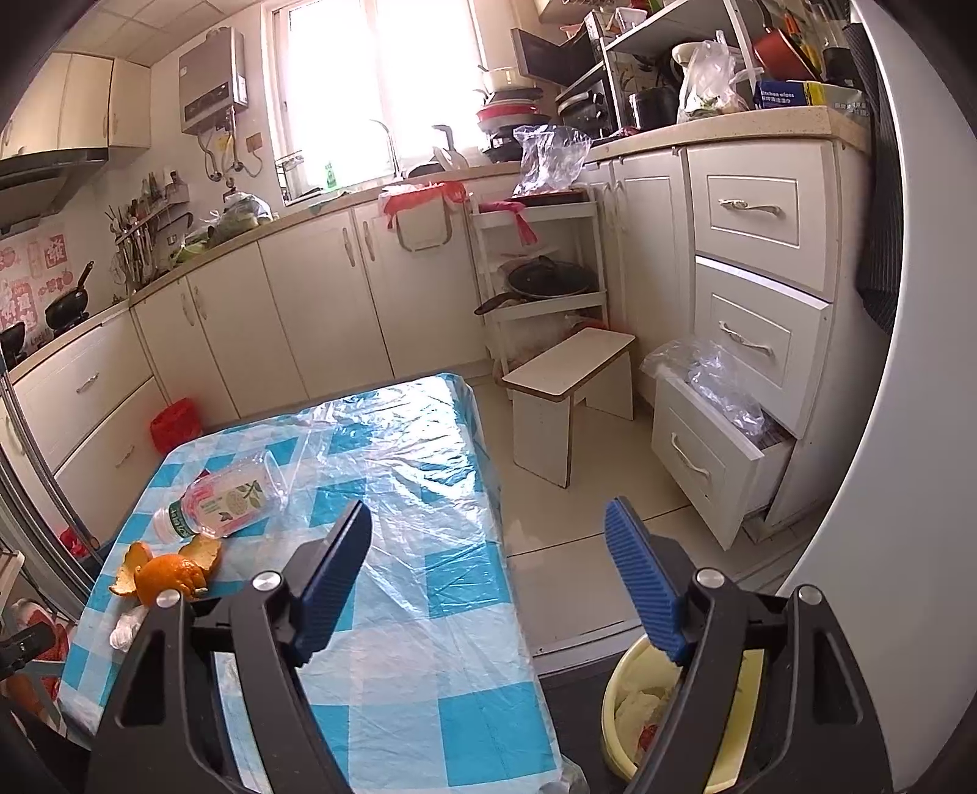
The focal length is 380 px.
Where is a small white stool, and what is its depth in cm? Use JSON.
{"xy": [588, 365], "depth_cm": 85.0}
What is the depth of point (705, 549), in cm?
64.4
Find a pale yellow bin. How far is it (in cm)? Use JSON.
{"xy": [642, 668], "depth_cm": 32.9}
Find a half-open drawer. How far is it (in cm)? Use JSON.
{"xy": [727, 475], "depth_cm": 52.0}
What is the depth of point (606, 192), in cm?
86.5
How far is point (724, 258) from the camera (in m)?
0.524
